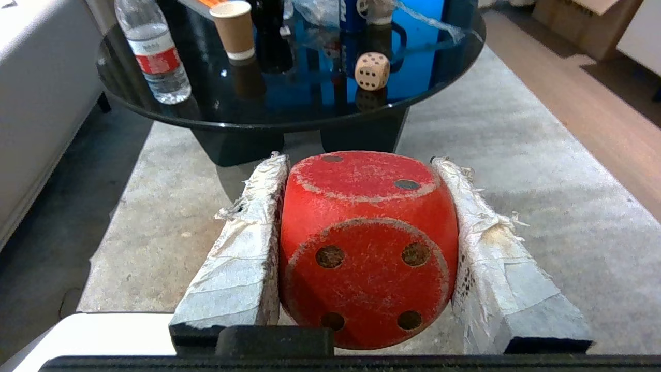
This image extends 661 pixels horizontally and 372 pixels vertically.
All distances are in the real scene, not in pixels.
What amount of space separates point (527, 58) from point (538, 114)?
47.0 cm

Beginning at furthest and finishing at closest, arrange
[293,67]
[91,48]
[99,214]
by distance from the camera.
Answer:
[91,48] → [99,214] → [293,67]

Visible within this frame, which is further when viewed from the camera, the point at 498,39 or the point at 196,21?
the point at 498,39

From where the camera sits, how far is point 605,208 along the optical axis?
926mm

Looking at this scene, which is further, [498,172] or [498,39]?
[498,39]

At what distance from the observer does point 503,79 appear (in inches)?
55.69

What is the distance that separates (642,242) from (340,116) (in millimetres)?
878

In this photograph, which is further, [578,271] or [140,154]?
[140,154]

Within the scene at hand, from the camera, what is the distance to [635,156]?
1.076 m

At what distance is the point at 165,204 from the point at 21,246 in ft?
1.304

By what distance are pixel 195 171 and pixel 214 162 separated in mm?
72

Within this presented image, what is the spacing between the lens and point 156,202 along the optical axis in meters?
1.034

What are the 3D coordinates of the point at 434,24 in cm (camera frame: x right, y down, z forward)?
(23.4, -36.4, 74.8)

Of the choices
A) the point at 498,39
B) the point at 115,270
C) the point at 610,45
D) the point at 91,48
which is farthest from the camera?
the point at 498,39

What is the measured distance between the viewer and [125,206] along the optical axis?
3.387ft

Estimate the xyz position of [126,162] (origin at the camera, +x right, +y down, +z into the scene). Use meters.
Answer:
(-0.727, -0.083, 1.176)

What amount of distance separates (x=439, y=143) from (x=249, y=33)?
72.9 centimetres

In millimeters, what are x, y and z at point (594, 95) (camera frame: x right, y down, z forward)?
(1068, -368, 1335)

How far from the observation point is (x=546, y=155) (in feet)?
3.548

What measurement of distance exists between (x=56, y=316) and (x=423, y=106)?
1295 mm

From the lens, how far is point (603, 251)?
0.834 m

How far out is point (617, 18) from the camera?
1.388 meters

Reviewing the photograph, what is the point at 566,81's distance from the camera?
1406 mm
